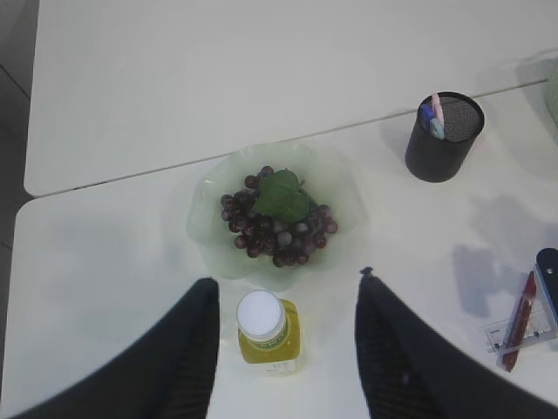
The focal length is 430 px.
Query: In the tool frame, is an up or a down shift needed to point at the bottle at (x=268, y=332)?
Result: down
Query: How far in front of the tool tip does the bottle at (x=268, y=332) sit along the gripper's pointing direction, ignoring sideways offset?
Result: 18.7 centimetres
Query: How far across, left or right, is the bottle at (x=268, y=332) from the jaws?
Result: left: 1.3 centimetres
